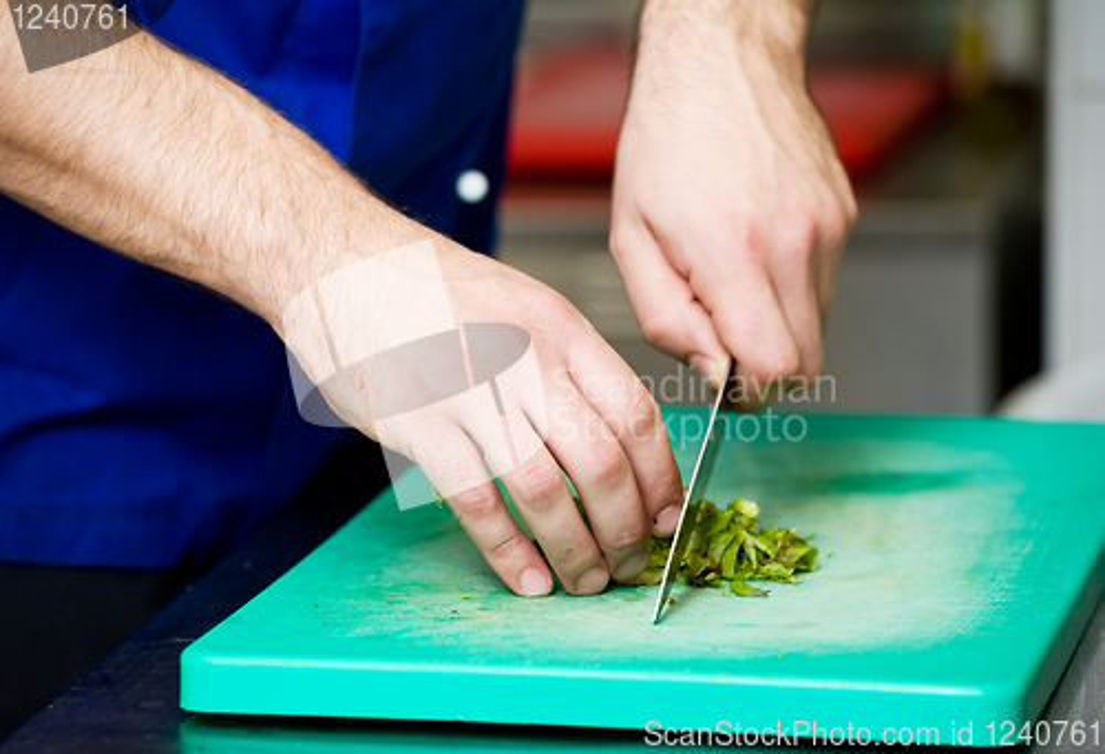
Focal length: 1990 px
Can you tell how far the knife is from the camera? It's roughly 42.3 in from the lens.
